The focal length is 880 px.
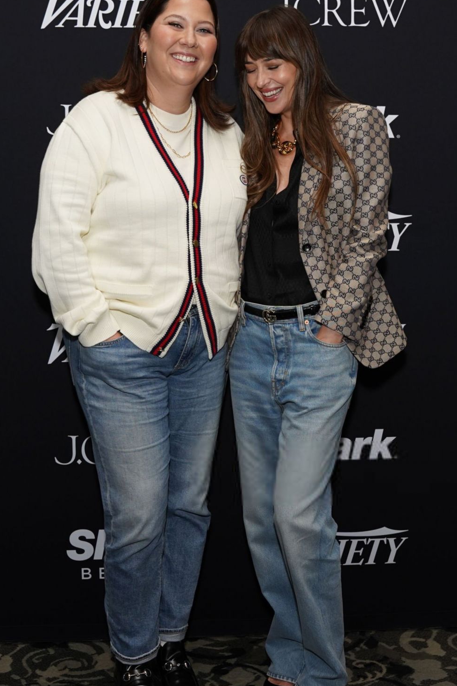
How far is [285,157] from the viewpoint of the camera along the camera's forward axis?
7.57 ft

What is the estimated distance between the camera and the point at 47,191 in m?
2.15

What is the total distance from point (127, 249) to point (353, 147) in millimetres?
614

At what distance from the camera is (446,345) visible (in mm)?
2854

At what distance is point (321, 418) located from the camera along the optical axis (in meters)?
2.27

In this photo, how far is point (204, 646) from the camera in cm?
288

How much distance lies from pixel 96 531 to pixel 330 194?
140cm

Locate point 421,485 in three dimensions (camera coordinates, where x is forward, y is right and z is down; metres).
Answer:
(2.93, 0.64, 0.47)

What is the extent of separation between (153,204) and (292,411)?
0.64 m

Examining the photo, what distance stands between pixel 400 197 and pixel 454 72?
413mm

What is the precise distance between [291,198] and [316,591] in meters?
1.05

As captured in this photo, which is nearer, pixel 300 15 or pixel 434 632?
pixel 300 15

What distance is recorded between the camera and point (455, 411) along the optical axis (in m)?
2.89

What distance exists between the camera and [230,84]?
2.67m

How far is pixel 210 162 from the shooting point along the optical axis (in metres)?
2.29

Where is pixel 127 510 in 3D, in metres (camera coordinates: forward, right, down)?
(2.32, -0.26, 0.44)

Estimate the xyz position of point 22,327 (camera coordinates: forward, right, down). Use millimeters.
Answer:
(2769, -642, -48)

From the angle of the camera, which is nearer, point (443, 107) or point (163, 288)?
point (163, 288)

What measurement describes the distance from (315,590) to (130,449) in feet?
2.07

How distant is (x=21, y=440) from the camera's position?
283cm

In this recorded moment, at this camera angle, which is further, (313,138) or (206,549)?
(206,549)
